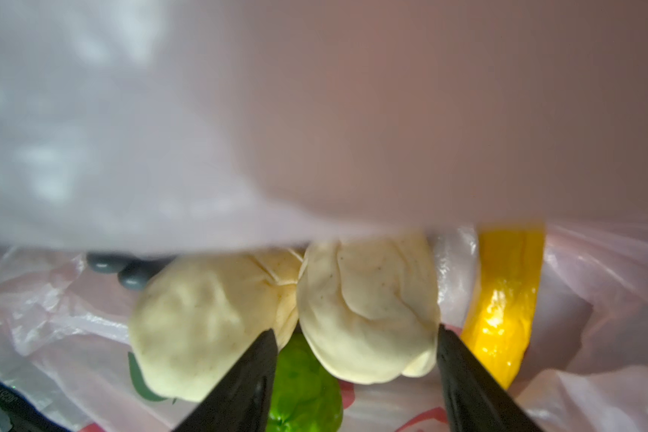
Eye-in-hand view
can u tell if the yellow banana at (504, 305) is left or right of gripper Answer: Right, I think.
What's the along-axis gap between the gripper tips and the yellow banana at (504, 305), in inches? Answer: The yellow banana at (504, 305) is 0.7 in ahead.
